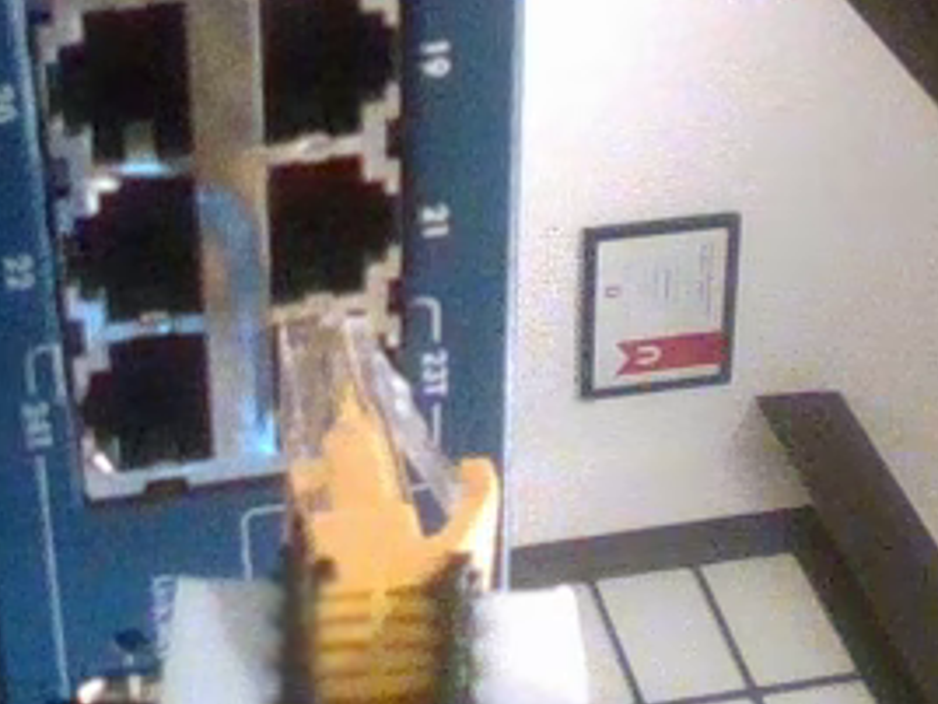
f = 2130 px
Operator: For a two-finger grasp, how wide is the framed notice near (656,278) (metres)?
Robot: 0.26
Operator: please estimate depth for the framed notice near (656,278)
(in metres)
Robot: 3.48
